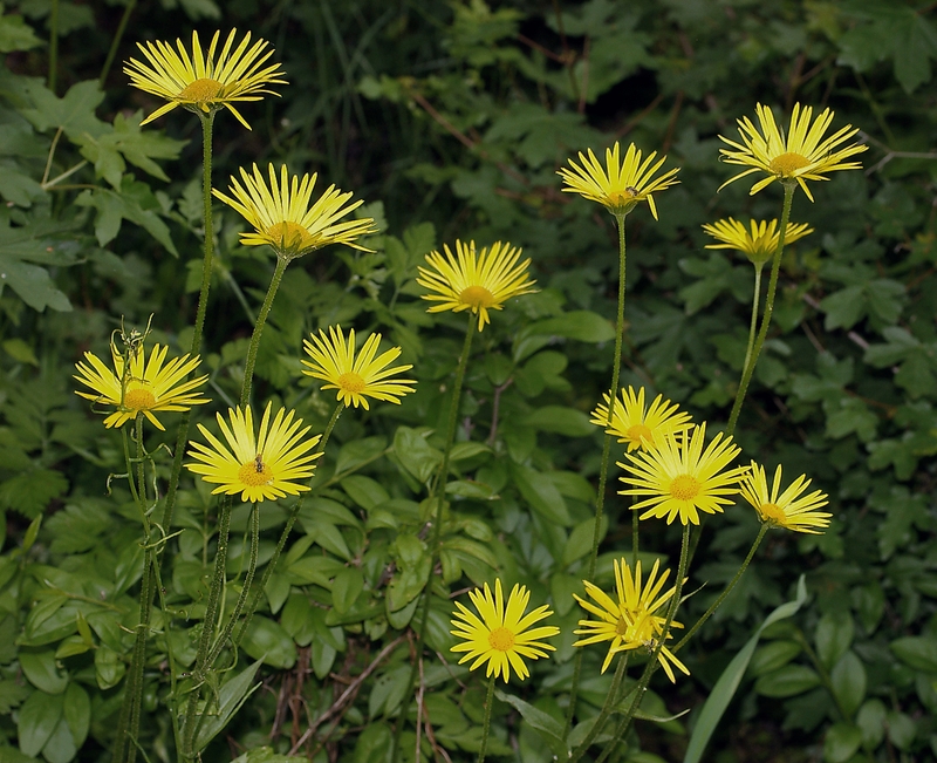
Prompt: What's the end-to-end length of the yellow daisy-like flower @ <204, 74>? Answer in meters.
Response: 0.058 meters

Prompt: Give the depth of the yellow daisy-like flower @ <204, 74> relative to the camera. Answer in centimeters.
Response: 54.6 centimeters

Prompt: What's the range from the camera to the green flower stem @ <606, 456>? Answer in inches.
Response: 22.0 inches

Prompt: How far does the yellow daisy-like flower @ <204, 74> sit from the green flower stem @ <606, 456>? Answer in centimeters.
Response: 20.8 centimeters

